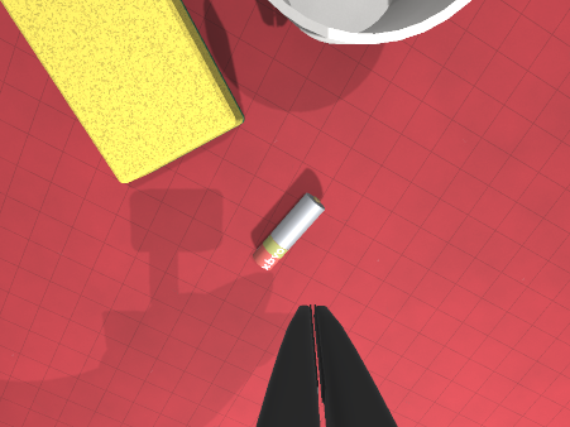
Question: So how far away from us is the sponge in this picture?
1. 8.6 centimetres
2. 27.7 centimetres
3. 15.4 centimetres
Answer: 3.

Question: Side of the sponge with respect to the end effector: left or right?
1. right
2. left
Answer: 2.

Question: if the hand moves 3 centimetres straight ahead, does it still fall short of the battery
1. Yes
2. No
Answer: 1.

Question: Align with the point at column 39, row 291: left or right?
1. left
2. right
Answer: 1.

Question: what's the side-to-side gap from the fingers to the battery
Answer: 1.0 centimetres to the left

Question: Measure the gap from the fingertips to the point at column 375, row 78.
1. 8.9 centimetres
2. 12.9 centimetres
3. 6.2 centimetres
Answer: 2.

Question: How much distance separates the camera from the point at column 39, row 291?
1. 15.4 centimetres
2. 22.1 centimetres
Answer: 2.

